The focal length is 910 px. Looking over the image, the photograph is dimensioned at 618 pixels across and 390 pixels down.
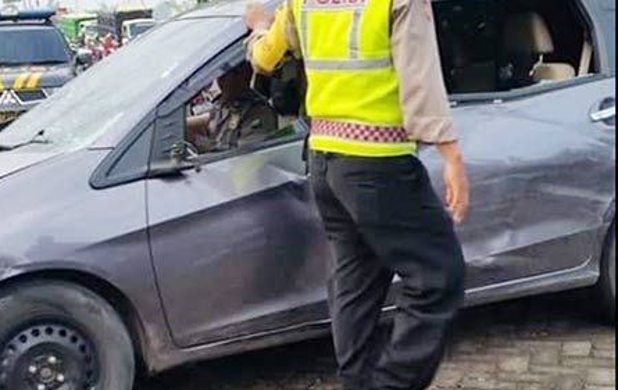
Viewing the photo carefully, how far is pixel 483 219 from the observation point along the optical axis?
3.82 m

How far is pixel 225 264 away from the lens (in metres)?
3.37

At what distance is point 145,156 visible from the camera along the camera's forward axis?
11.0 feet

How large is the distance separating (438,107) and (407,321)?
779 mm

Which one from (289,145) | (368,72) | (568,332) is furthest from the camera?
(568,332)

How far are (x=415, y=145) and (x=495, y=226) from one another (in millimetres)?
967

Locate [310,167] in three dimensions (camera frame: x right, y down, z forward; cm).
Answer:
(0, -10, 326)

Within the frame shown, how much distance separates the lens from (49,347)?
3179 millimetres

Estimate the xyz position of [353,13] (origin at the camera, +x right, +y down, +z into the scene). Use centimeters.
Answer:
(14, -58, 293)

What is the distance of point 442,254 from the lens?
3.10 meters

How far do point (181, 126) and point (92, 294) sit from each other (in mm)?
705

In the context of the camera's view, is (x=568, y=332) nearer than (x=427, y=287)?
No

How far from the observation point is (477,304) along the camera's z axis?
12.9ft

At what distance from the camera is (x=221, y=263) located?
3363mm

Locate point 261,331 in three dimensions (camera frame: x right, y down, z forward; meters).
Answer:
(-0.18, 0.52, 3.50)

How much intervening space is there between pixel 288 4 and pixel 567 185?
60.1 inches

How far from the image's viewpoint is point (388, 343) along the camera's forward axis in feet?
10.8

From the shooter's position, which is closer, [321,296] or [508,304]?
[321,296]

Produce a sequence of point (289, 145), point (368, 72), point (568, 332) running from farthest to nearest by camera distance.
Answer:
point (568, 332)
point (289, 145)
point (368, 72)

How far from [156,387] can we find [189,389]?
5.8 inches

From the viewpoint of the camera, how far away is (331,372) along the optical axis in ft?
13.2

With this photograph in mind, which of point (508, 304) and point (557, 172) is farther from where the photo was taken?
point (508, 304)

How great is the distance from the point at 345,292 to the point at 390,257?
288 millimetres
